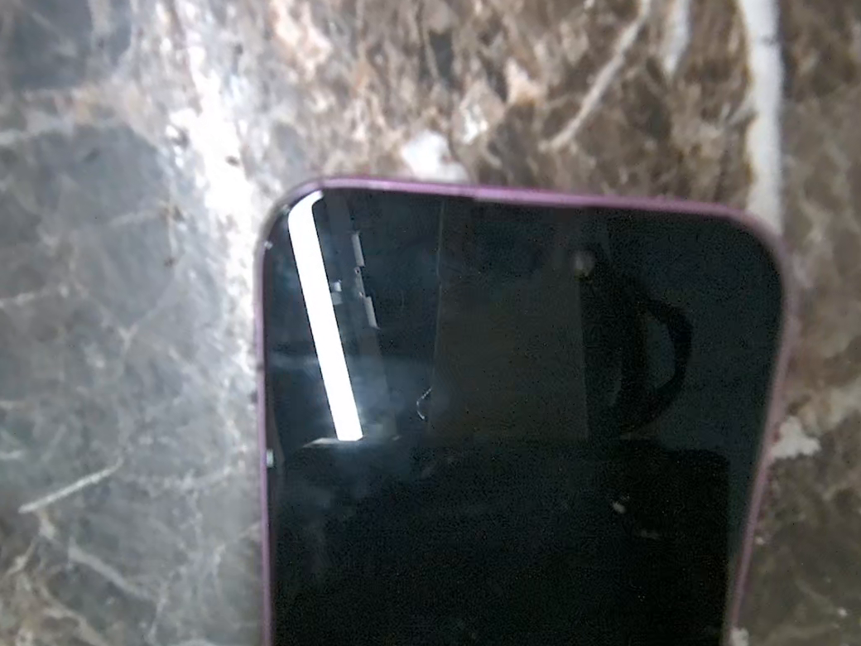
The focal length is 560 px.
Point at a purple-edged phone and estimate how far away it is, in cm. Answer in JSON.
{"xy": [524, 354], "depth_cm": 8.2}
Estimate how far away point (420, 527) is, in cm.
8.8
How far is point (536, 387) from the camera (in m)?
0.083
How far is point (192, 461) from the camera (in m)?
0.086
